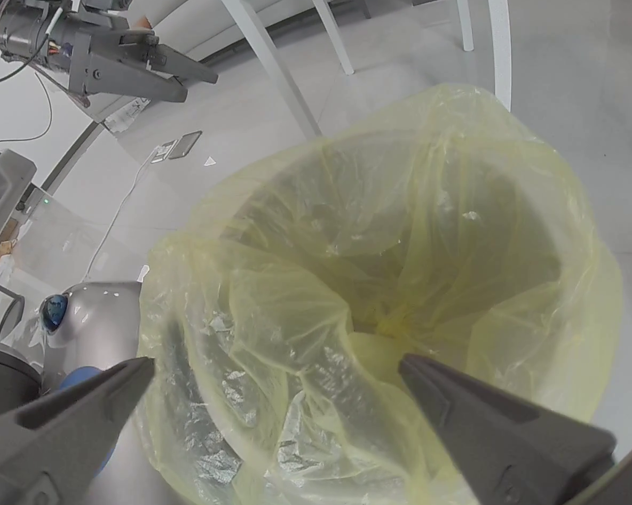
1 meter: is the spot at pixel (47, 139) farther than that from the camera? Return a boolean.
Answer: true
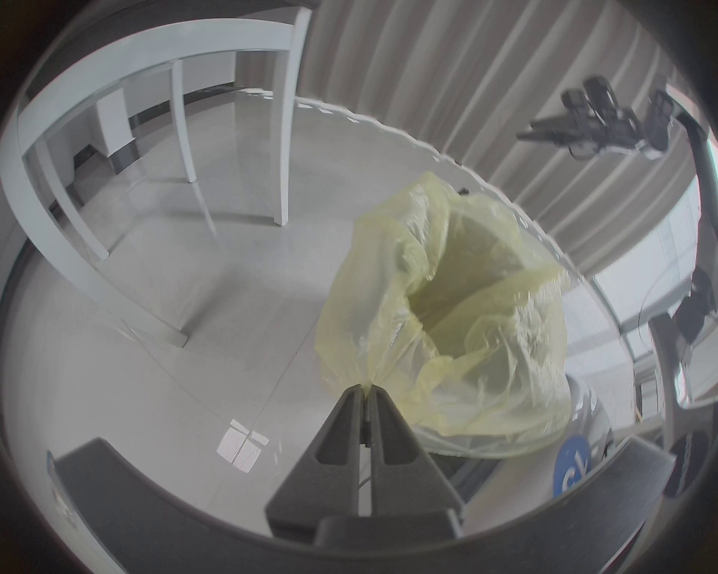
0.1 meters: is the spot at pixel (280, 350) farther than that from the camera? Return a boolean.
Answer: true
